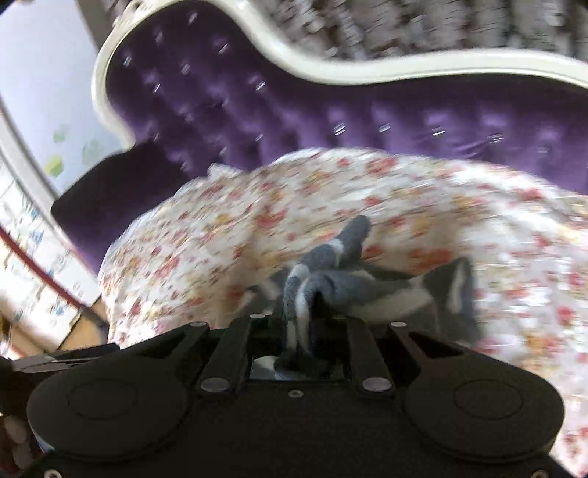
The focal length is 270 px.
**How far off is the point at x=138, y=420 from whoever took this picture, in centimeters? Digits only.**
3.9

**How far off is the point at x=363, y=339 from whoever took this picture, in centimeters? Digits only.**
7.9

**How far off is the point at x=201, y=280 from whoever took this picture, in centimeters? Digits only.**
38.4

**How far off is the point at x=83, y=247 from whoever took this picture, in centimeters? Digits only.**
52.6

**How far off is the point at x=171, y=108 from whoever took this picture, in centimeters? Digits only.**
57.3

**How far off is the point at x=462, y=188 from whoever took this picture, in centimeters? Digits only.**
34.7

